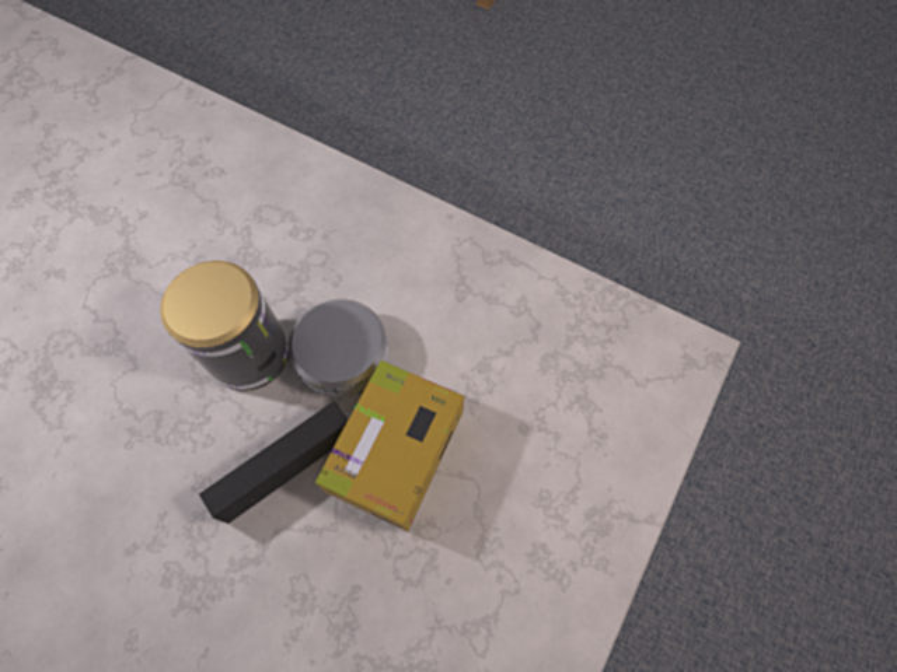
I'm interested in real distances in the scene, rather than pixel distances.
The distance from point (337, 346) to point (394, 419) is 0.09 m.
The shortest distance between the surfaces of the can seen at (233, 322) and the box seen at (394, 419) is 0.09 m.
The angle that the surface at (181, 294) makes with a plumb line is 90°.
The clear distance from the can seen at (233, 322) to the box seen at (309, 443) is 0.06 m.
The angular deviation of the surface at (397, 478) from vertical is 90°.
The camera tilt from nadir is 24°.
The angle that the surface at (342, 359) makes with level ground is 0°.
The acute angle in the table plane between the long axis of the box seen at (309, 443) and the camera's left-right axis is 37°.
